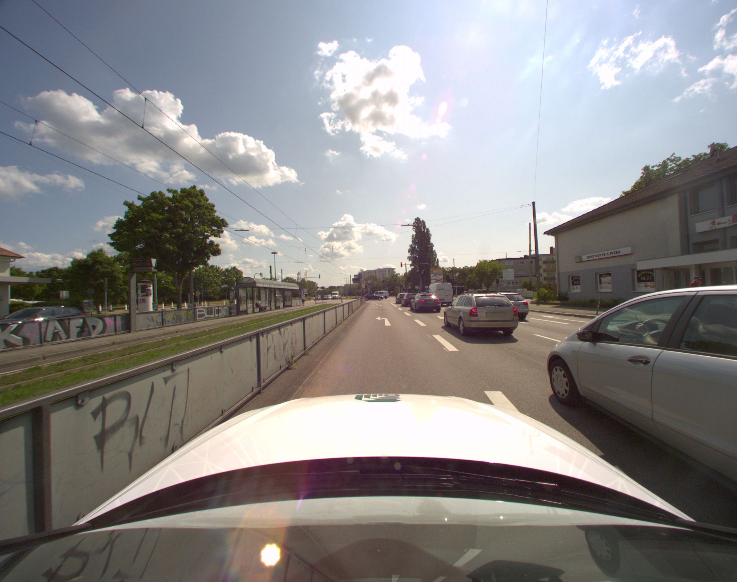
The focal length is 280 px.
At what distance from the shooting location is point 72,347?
347 inches

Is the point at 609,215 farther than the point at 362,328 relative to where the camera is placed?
Yes

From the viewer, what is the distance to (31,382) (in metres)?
5.57

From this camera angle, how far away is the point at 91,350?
890cm

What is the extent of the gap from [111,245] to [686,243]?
41.2 m

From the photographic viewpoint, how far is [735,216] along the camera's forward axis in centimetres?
1288

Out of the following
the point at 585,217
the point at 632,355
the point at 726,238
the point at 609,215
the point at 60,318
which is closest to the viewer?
the point at 632,355

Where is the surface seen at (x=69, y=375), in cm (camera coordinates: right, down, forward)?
(-667, 186, 604)

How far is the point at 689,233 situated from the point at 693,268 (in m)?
2.58

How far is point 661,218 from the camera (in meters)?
16.4

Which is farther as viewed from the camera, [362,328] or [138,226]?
[138,226]

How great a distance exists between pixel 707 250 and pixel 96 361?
1026 inches

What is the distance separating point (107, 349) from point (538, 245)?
3688 cm

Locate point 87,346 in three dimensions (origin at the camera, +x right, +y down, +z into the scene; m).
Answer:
(-9.35, 1.85, 9.01)

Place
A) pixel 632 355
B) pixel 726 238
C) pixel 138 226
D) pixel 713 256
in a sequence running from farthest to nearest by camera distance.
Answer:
pixel 138 226 → pixel 726 238 → pixel 713 256 → pixel 632 355

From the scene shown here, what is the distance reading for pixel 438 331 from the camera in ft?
34.4

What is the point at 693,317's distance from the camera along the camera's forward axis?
210 cm

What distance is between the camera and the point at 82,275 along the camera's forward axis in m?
37.9

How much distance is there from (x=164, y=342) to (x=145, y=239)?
2085 centimetres

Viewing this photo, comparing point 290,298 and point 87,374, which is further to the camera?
point 290,298

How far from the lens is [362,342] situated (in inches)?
339

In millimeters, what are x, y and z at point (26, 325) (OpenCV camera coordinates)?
(-11184, 1146, 8894)

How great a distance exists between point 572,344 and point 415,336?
6.12 metres
